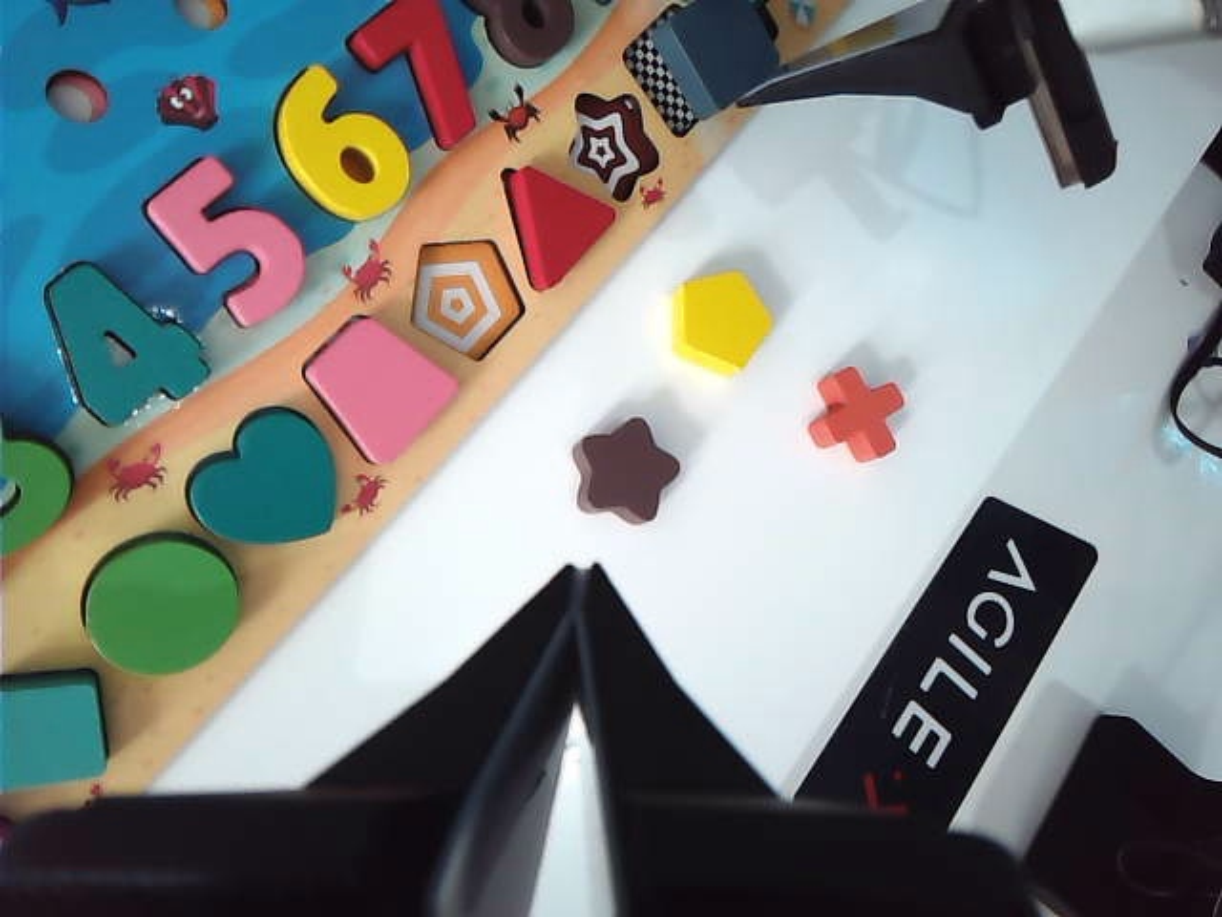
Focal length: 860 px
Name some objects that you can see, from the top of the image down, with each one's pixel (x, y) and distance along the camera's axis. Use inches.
1. yellow number six: [354, 167]; 9.3 in
2. pink number five: [176, 211]; 8.3 in
3. red triangle block: [556, 224]; 10.4 in
4. yellow pentagon block: [720, 319]; 11.4 in
5. teal number four: [117, 356]; 8.2 in
6. pink trapezoid block: [382, 392]; 9.4 in
7. red cross block: [856, 415]; 11.8 in
8. brown star block: [623, 470]; 10.6 in
9. green circle block: [42, 478]; 7.8 in
10. teal heart block: [277, 484]; 8.9 in
11. green circle block: [167, 602]; 8.5 in
12. wooden puzzle board: [149, 723]; 8.7 in

